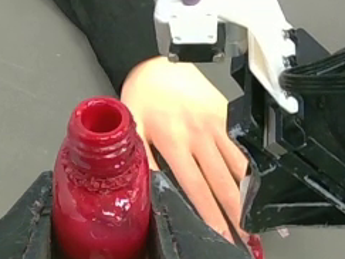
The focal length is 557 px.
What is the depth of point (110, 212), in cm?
10.2
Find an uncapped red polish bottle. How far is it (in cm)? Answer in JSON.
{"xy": [100, 155], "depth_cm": 9.6}
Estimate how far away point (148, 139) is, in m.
0.428
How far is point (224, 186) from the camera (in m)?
0.398
